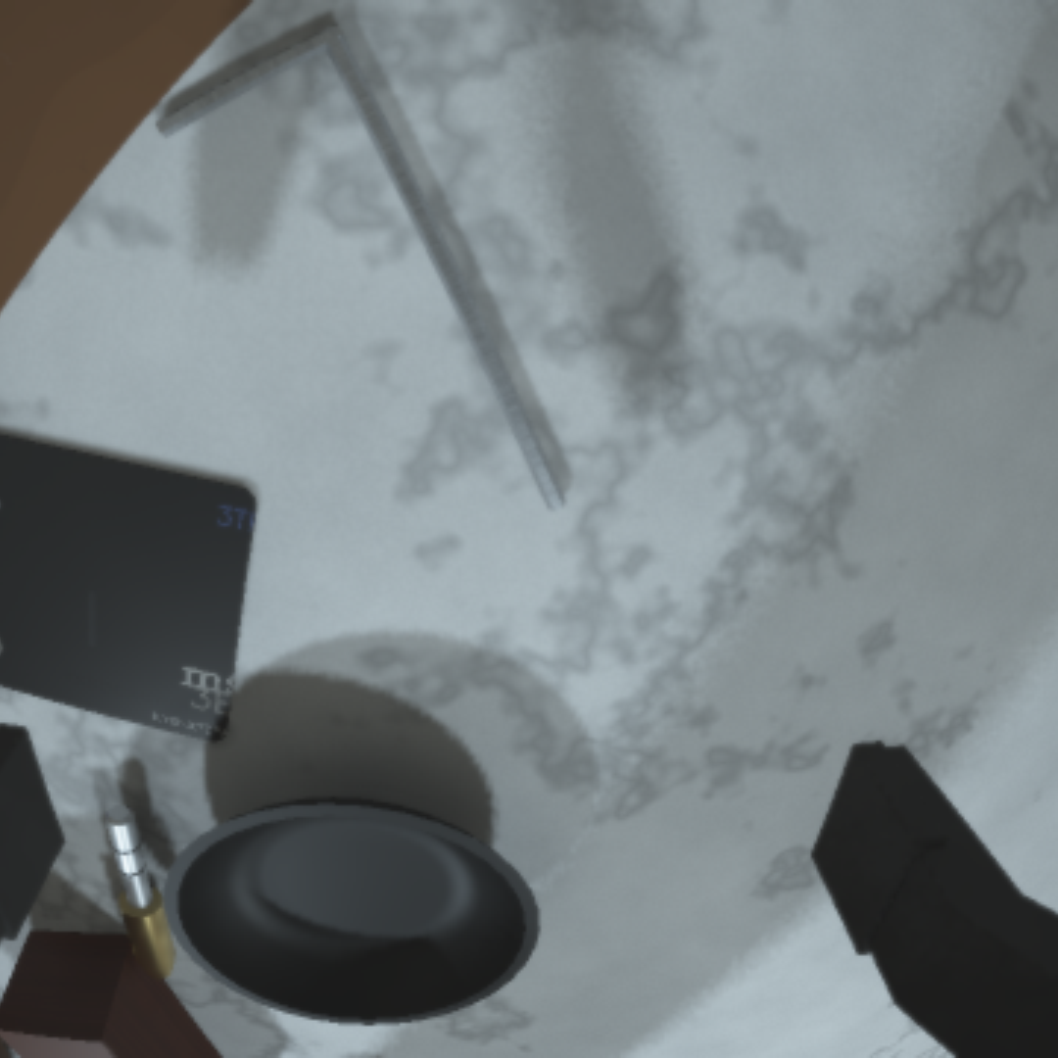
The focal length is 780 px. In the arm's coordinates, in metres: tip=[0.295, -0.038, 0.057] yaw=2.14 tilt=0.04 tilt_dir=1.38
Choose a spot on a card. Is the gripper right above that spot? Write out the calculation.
Card: pixel (45, 568)
Where the gripper would land: (433, 626)
Gap right in the image ≈ -0.071 m
Gap up in the image ≈ 0.010 m
Image right, in the arm's axes = (cos(yaw), sin(yaw)) = (cos(2.14), sin(2.14)) = (-0.539, 0.842)
Image up, in the arm's axes = (-sin(yaw), cos(yaw)) = (-0.842, -0.539)
Move = gap right · image right + gap up · image up = -0.071 · (-0.539, 0.842) + 0.010 · (-0.842, -0.539) = (0.030, -0.065) m
Target = tip + move = (0.295, -0.038) + (0.030, -0.065) = (0.325, -0.103) m
Distance to move = √(0.030² + (-0.065)²) = 0.072 m
Lined up (within 0.02 m)? 0.072 ≥ 0.02, so no
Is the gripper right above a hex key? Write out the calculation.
Hex key: pixel (415, 210)
Where the gripper would land: (433, 626)
Gap right in the image ≈ -0.004 m
Gap up in the image ≈ 0.069 m
Image right, in the arm's axes = (cos(yaw), sin(yaw)) = (cos(2.14), sin(2.14)) = (-0.539, 0.842)
Image up, in the arm's axes = (-sin(yaw), cos(yaw)) = (-0.842, -0.539)
Move = gap right · image right + gap up · image up = -0.004 · (-0.539, 0.842) + 0.069 · (-0.842, -0.539) = (-0.056, -0.041) m
Target = tip + move = (0.295, -0.038) + (-0.056, -0.041) = (0.239, -0.079) m
Distance to move = √((-0.056)² + (-0.041)²) = 0.069 m
Lined up (within 0.02 m)? 0.069 ≥ 0.02, so no
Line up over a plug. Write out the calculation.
Plug: pixel (139, 897)
Where the gripper would land: (433, 626)
Gap right in the image ≈ -0.066 m
Gap up in the image ≈ -0.070 m
Image right, in the arm's axes = (cos(yaw), sin(yaw)) = (cos(2.14), sin(2.14)) = (-0.539, 0.842)
Image up, in the arm's axes = (-sin(yaw), cos(yaw)) = (-0.842, -0.539)
Move = gap right · image right + gap up · image up = -0.066 · (-0.539, 0.842) + (-0.070) · (-0.842, -0.539) = (0.095, -0.018) m
Target = tip + move = (0.295, -0.038) + (0.095, -0.018) = (0.390, -0.056) m
Distance to move = √(0.095² + (-0.018)²) = 0.097 m
Lined up before moving (within 0.02 m)? 0.097 ≥ 0.02, so no
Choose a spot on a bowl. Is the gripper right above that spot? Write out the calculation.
Bowl: pixel (351, 912)
Where the gripper would land: (433, 626)
Gap right in the image ≈ -0.017 m
Gap up in the image ≈ -0.076 m
Image right, in the arm's axes = (cos(yaw), sin(yaw)) = (cos(2.14), sin(2.14)) = (-0.539, 0.842)
Image up, in the arm's axes = (-sin(yaw), cos(yaw)) = (-0.842, -0.539)
Move = gap right · image right + gap up · image up = -0.017 · (-0.539, 0.842) + (-0.076) · (-0.842, -0.539) = (0.073, 0.027) m
Target = tip + move = (0.295, -0.038) + (0.073, 0.027) = (0.368, -0.011) m
Distance to move = √(0.073² + 0.027²) = 0.078 m
Lined up (within 0.02 m)? 0.078 ≥ 0.02, so no
